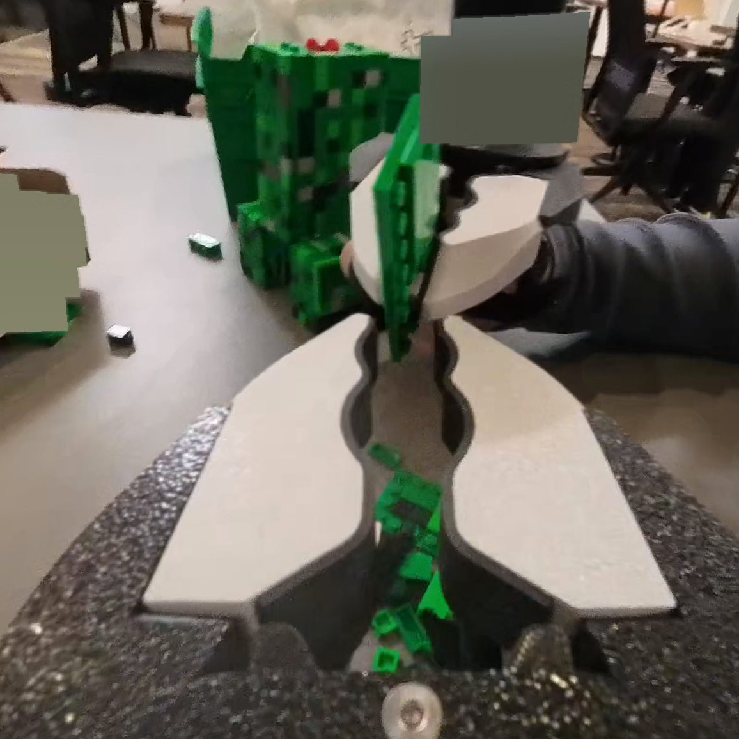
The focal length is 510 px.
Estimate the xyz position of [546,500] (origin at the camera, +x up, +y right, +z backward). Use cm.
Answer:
(-2.0, 2.7, -7.6)

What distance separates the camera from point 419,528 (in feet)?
0.692

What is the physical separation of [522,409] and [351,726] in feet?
0.193

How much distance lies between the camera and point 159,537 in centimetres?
7.4

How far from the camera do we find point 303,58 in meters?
0.248

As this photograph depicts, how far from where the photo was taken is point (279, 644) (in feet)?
0.197

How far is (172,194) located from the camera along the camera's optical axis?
469 millimetres

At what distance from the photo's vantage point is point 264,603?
0.214ft

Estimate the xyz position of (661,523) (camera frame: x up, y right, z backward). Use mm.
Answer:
(-22, 42, -71)

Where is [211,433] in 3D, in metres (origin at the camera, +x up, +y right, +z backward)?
(-0.011, -0.027, -0.092)

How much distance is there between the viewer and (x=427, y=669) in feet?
0.572

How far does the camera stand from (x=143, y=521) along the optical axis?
76mm

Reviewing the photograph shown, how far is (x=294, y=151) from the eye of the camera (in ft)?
0.892
